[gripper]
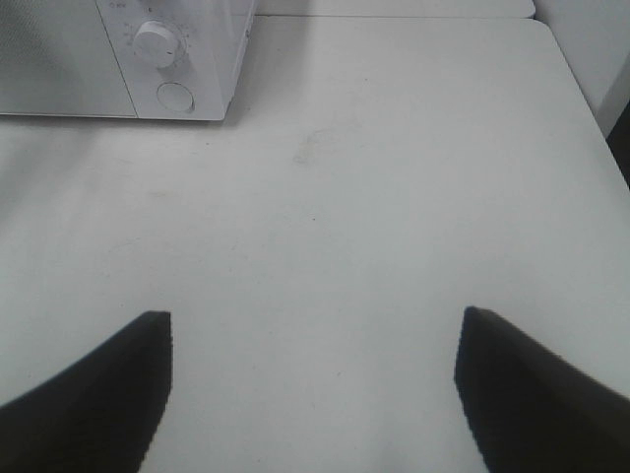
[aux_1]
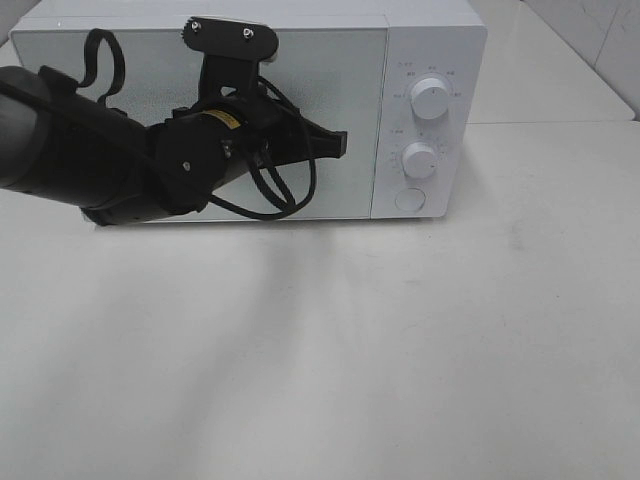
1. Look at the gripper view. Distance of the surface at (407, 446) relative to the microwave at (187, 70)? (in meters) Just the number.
0.371
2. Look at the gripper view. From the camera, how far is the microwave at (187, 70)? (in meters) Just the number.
0.469
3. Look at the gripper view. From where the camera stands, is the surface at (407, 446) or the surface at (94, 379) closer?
surface at (94, 379)
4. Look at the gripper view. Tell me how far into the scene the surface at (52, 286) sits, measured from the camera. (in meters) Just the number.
0.405
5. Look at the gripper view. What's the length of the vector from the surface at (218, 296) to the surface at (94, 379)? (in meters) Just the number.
0.318
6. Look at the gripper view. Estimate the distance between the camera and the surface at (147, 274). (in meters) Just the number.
0.411
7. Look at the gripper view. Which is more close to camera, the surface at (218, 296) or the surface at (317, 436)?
surface at (317, 436)
